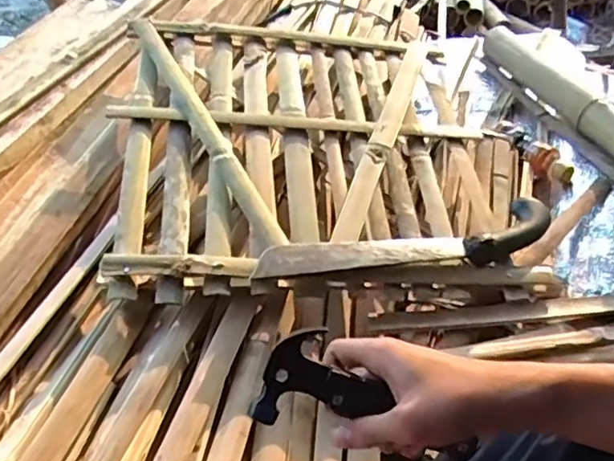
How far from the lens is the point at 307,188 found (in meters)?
0.763

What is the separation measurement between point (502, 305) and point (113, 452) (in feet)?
1.418

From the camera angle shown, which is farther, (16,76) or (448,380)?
(16,76)

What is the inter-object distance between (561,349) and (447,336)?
12.1 cm

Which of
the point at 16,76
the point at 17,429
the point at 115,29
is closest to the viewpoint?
the point at 17,429

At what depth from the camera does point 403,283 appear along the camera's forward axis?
2.221 ft

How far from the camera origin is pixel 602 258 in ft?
2.612

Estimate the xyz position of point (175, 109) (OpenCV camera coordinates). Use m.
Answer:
(-0.168, -0.154, 0.795)

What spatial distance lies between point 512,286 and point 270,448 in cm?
32.6

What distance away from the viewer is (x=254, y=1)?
1144 millimetres

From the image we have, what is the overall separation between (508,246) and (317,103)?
34.4 centimetres

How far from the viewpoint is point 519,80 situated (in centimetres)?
112.5

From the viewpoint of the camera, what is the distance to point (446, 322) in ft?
2.218

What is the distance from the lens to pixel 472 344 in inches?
25.78

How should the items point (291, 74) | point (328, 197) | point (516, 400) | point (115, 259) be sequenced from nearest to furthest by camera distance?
point (516, 400), point (115, 259), point (328, 197), point (291, 74)

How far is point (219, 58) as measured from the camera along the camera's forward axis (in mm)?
905

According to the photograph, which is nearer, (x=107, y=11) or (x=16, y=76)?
(x=16, y=76)

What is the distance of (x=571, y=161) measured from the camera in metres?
0.952

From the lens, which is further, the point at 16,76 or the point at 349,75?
the point at 16,76

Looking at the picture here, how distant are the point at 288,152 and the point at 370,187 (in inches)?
4.57

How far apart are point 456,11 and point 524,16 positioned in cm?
38.6

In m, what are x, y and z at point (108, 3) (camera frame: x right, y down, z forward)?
(-0.383, -0.438, 1.217)

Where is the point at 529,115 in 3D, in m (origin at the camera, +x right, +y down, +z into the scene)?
(0.386, -0.200, 1.064)
